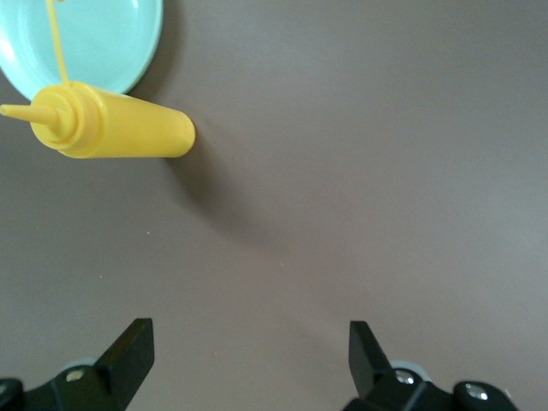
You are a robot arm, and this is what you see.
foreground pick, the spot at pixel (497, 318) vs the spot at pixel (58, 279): The spot at pixel (497, 318).
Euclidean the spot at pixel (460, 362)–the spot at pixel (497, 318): 5.3 cm.
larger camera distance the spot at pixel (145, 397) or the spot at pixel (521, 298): The spot at pixel (145, 397).
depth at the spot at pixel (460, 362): 30.4 cm.
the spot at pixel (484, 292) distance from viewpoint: 29.4 cm.
